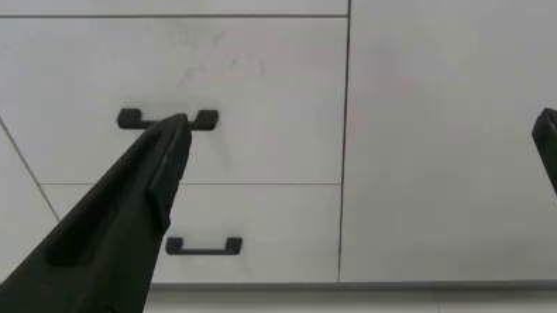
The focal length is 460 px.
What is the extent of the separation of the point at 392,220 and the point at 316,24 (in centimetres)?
29.1

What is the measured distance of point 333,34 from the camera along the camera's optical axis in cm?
43.1

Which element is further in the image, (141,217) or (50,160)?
(50,160)

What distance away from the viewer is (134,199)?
0.326 ft

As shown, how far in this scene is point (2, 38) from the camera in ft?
1.568

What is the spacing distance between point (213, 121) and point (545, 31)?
1.105 feet

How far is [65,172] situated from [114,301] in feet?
1.816

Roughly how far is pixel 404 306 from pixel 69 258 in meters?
0.761

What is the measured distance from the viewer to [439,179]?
1.779 feet

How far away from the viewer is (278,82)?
1.549 feet

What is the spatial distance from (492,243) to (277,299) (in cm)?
37.1

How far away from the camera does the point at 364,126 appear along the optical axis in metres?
0.498

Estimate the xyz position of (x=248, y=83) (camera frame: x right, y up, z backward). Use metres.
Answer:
(-0.028, 0.073, -0.476)

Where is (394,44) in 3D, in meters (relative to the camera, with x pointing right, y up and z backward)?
(0.110, 0.106, -0.431)

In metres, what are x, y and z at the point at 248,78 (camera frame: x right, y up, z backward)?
(-0.028, 0.078, -0.472)

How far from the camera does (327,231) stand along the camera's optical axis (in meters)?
0.621

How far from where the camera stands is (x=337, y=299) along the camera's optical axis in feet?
2.580

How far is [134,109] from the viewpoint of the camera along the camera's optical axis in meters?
0.511

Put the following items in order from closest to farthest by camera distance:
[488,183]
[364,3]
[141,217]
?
[141,217] < [364,3] < [488,183]

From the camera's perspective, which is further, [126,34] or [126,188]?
[126,34]

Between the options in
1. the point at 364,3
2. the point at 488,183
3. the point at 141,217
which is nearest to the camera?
the point at 141,217

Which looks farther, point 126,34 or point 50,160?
point 50,160

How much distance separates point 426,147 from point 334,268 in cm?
25.3
